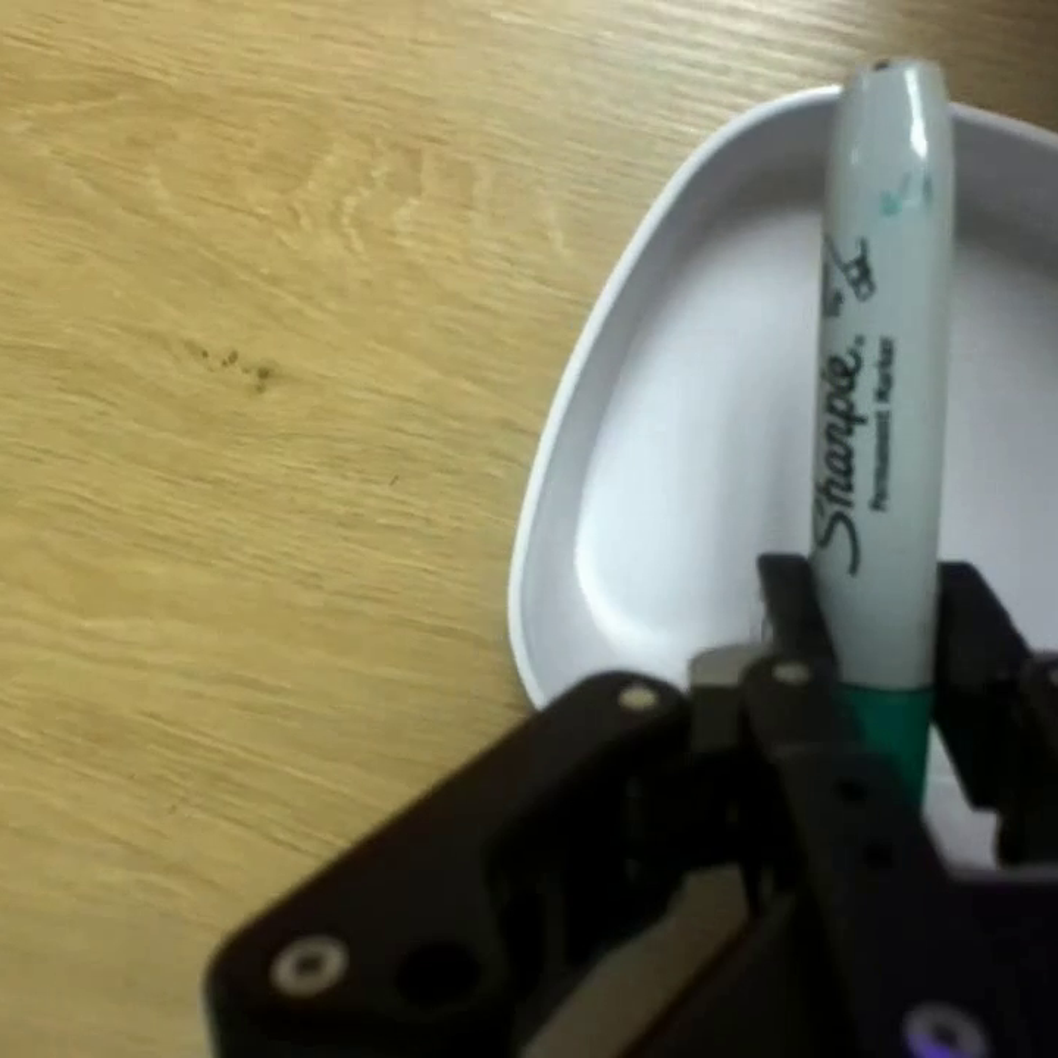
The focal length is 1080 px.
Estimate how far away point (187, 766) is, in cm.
34.5
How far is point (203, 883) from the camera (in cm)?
35.4
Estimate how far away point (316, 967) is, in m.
0.08
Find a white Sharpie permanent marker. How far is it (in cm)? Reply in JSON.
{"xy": [889, 368], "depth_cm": 14.7}
